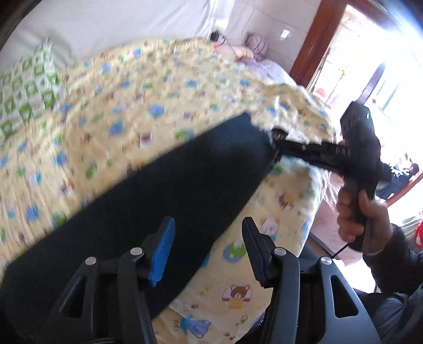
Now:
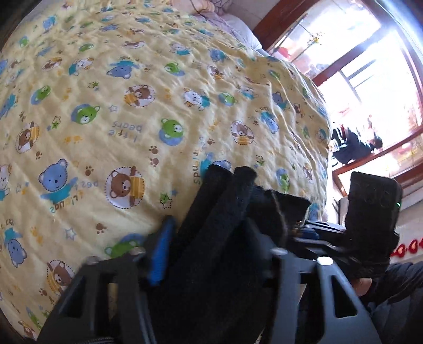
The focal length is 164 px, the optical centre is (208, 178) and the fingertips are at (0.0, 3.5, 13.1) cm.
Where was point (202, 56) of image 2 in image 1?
[234, 82]
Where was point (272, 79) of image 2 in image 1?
[281, 94]
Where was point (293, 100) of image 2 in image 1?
[297, 106]
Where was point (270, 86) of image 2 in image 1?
[278, 97]
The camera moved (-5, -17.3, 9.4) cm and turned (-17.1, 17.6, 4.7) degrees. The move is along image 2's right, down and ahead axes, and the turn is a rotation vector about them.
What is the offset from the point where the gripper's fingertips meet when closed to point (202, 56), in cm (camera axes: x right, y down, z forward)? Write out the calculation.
Match in image 1: (234, 82)
Lens distortion: noticeable, but triangulation still works here
Corrected for the turn = (234, 82) rotated by (17.1, -17.6, -4.7) degrees = (170, -2)
Shift in y = -2 - 56 = -58 px
Pixels from centre = -2 - 178 = -180 px
Depth = (focal length × move down - pixels from centre × move ahead) / shift = (164 × (-17.3) - (-180) × 9.4) / (-58) = (-2837.2 - (-1692)) / (-58) = -1145.2 / (-58) = 19.7 cm
Right of the camera ≈ -0.8 cm
Down from the camera ≈ -18.4 cm
Offset = (right, down, depth) - fingertips = (-0.8, -18.4, 19.7) - (0.0, 3.5, 13.1) = (-0.8, -21.9, 6.6) cm
Between the fingers? no
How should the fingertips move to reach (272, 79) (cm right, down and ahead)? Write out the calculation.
Match in image 1: (281, 94)
Lens distortion: too large to triangulate
Depth by eye ≈ 23.9 cm
Right of the camera ≈ 11.6 cm
Down from the camera ≈ -17.7 cm
Offset = (right, down, depth) - fingertips = (11.6, -17.7, 23.9) - (0.0, 3.5, 13.1) = (11.6, -21.2, 10.8) cm
Between the fingers? no
